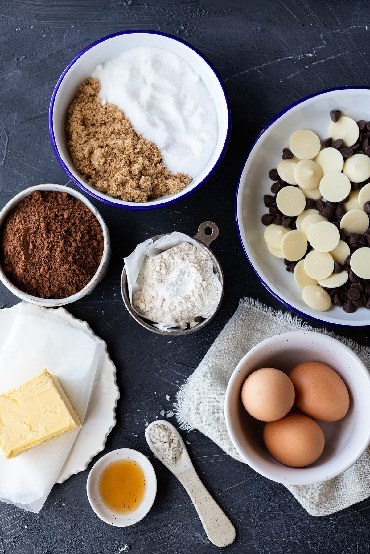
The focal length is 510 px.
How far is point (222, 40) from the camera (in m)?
0.488
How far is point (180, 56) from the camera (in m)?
0.451
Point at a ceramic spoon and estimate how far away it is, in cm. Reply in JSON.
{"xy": [196, 492], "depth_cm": 48.2}
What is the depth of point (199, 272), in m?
0.446
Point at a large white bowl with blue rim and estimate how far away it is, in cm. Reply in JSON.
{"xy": [107, 54], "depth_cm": 44.7}
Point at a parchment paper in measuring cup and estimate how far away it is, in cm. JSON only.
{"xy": [154, 253], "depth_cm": 46.6}
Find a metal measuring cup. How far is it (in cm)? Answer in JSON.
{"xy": [204, 245], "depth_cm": 45.9}
